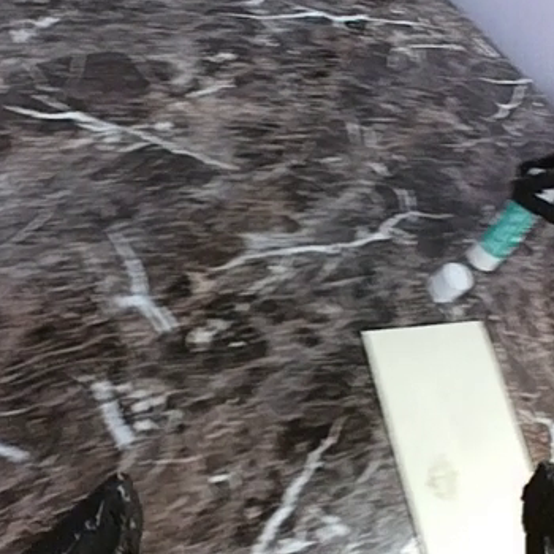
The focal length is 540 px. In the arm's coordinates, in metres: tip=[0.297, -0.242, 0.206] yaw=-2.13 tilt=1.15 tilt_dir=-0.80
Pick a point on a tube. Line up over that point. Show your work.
Tube: pixel (510, 233)
Where the gripper would land: (150, 541)
Gap right in the image ≈ 0.196 m
Gap up in the image ≈ 0.196 m
Image right, in the arm's axes = (cos(yaw), sin(yaw)) = (cos(-2.13), sin(-2.13)) = (-0.531, -0.848)
Image up, in the arm's axes = (-sin(yaw), cos(yaw)) = (0.848, -0.531)
Move = gap right × image right + gap up × image up = 0.196 × (-0.531, -0.848) + 0.196 × (0.848, -0.531) = (0.062, -0.270) m
Target = tip + move = (0.297, -0.242) + (0.062, -0.270) = (0.359, -0.512) m
Length of the move = √(0.062² + (-0.270)²) = 0.277 m
Lined up before moving (within 0.02 m)? 0.277 ≥ 0.02, so no
